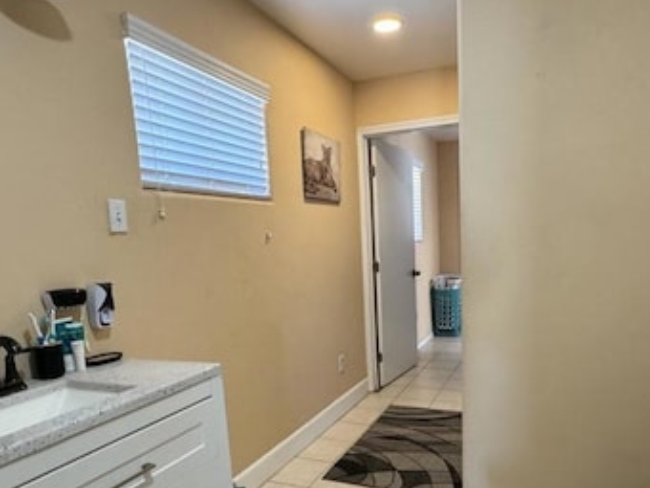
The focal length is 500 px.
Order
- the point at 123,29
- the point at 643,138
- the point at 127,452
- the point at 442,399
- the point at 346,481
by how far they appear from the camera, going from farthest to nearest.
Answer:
the point at 442,399 → the point at 346,481 → the point at 123,29 → the point at 643,138 → the point at 127,452

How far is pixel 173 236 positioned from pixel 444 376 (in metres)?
2.97

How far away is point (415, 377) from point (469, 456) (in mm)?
2315

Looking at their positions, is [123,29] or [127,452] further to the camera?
[123,29]

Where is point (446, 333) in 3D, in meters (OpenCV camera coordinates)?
(1.48, 1.11, 5.81)

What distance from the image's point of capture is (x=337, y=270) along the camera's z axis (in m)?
3.40

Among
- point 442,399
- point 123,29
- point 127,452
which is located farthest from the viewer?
point 442,399

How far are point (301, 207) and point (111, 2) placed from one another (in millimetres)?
1373

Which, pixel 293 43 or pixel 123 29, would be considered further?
pixel 293 43

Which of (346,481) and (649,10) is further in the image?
(346,481)

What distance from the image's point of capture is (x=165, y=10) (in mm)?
2127

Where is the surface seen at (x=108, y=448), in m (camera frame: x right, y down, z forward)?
(-0.48, 0.47, 1.11)

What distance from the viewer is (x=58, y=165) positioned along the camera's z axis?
167cm

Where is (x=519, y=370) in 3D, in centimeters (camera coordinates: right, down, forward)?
(75, 49, 180)

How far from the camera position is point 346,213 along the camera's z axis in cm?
357

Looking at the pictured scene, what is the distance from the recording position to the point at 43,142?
1.63 meters

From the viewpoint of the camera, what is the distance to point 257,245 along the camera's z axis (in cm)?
256

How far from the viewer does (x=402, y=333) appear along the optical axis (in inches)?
169

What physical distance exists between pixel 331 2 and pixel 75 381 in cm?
210

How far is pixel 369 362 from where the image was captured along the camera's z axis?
12.5ft

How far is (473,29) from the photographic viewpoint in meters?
1.87

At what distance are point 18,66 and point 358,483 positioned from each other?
2153mm

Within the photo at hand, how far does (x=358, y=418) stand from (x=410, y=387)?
0.78m
